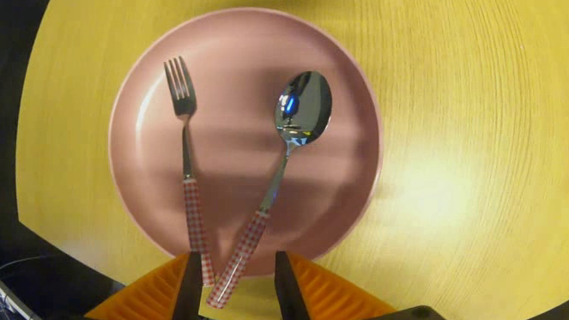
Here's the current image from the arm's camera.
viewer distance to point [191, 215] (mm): 202
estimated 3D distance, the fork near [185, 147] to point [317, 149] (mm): 103
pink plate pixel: [335, 172]
